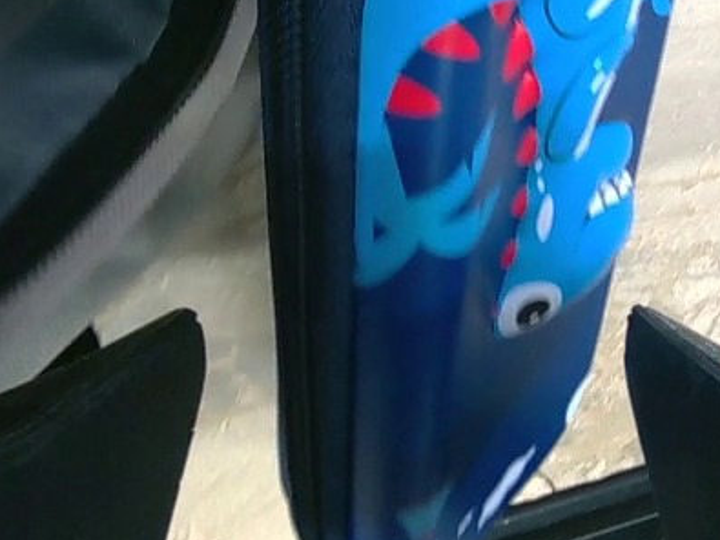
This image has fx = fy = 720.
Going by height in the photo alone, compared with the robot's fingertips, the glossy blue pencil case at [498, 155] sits higher.
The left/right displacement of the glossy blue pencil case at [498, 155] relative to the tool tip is 12 mm right.
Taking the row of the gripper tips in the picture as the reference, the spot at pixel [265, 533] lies below it.
